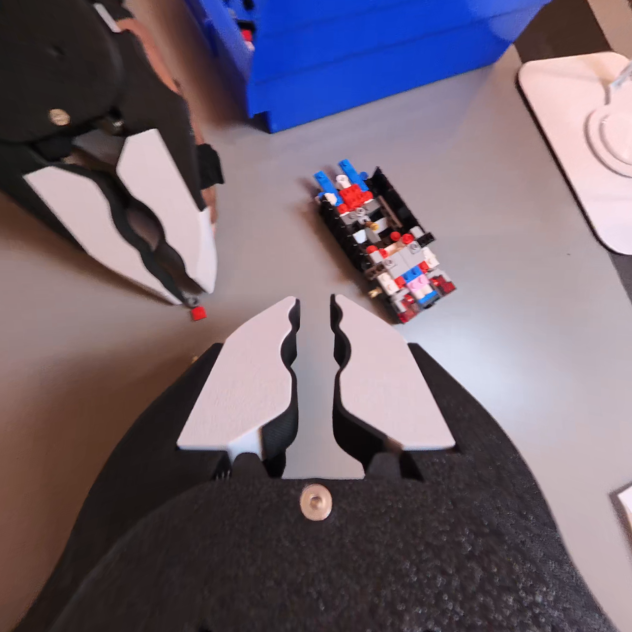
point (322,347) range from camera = 19.8 centimetres
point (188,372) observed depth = 8.3 centimetres
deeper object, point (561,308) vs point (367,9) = point (561,308)
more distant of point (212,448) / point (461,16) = point (461,16)
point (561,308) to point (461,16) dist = 24.8 centimetres
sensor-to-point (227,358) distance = 8.8 centimetres
